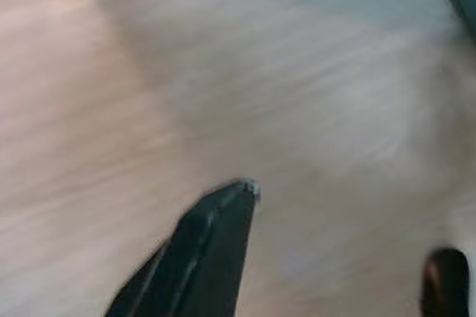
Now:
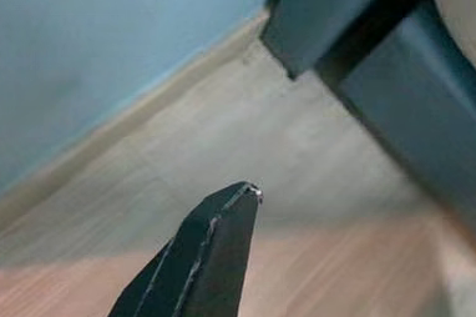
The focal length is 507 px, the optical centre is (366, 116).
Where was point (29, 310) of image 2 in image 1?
[142, 2]
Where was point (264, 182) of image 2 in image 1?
out of view
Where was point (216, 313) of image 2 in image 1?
on the gripper
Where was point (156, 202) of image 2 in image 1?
out of view
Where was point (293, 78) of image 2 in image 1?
out of view
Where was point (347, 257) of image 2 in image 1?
[383, 56]
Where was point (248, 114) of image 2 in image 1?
out of view
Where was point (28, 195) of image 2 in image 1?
out of view
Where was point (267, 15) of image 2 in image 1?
out of view
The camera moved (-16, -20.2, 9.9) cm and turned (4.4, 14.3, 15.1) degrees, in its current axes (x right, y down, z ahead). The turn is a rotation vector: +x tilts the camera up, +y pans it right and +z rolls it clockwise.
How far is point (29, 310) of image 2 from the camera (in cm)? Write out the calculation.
Match in image 1: (142, 2)
Lens distortion: small
Corrected for the turn = (142, 2) rotated by (-4.4, -14.3, -15.1) degrees = (-49, 116)
Parallax in y = 116 - 310 = -194 px
Pixels from centre = 116 - 116 = 0 px
Depth = (focal length · move down - pixels from centre · move ahead) / parallax = (507 · (-20.2) - 0 · 9.9) / (-194) = (-10241.4 - 0) / (-194) = -10241.4 / (-194) = 52.8 cm
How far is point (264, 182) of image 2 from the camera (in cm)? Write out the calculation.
Match in image 1: out of view, so can't triangulate
Depth by eye ≈ 66.8 cm
